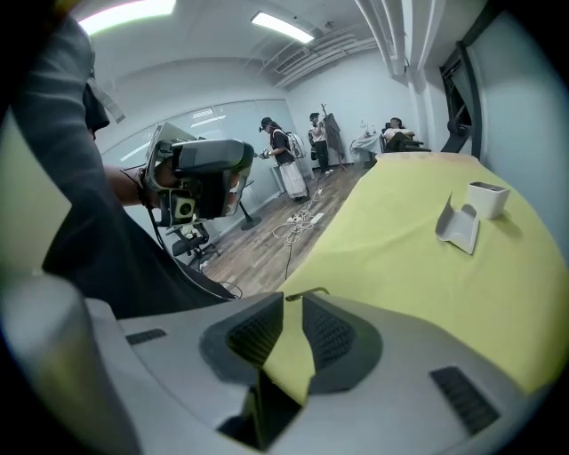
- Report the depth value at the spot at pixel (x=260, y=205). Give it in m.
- Around 2.804 metres.
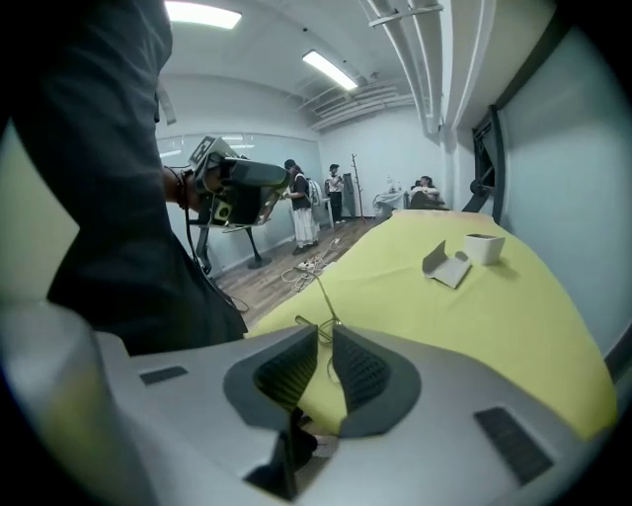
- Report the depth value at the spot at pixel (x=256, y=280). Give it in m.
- Around 1.873 metres.
